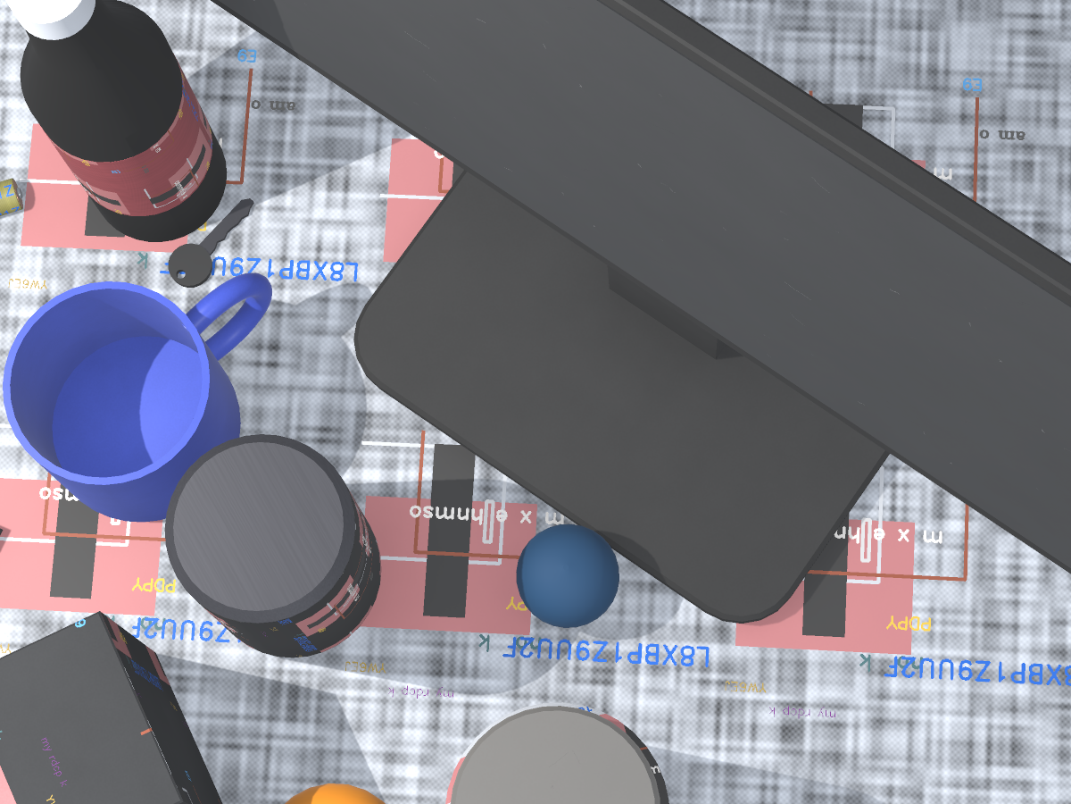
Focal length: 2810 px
Pixel (791, 45) appears at a camera distance of 1232 mm.
Relative to the camera, the bottle at pixel (121, 115) sits at a depth of 1081 mm.
The camera depth at the key at pixel (202, 253) is 1220 mm.
Along the camera's viewing axis, the ball at pixel (568, 575) is 1142 mm out.
Between the mug at pixel (127, 389) and pixel (1041, 523), the one that lies farther from the camera is the mug at pixel (127, 389).
